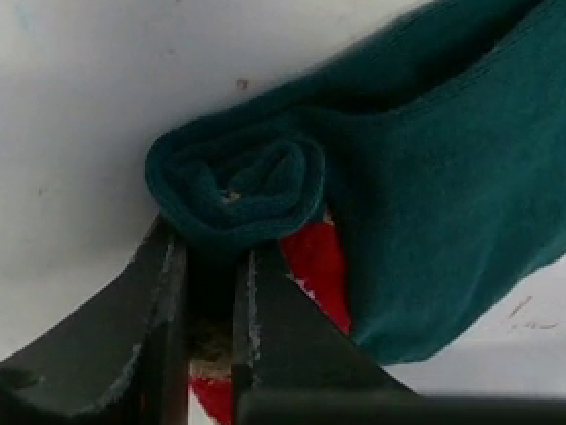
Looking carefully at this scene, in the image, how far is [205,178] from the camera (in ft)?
0.465

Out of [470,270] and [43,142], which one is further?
[470,270]

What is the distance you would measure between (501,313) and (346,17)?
0.115 m

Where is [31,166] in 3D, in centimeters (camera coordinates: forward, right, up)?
(14.0, -4.5, 0.8)

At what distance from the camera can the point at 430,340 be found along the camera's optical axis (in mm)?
200

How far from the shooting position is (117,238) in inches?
6.21

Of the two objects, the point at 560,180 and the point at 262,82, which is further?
the point at 560,180

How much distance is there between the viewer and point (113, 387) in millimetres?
72

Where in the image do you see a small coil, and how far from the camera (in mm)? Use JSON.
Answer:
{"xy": [240, 182], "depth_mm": 146}

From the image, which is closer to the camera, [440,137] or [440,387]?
[440,137]

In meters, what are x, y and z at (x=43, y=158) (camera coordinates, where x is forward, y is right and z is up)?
(0.140, -0.042, 0.010)

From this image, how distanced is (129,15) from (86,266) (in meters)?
0.054

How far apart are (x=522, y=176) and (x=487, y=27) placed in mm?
39

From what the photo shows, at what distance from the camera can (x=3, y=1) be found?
0.393 ft

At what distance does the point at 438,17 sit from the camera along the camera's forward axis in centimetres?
15.5

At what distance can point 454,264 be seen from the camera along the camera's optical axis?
185 mm

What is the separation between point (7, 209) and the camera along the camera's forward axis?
14.3 centimetres

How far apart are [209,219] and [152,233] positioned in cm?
1.1
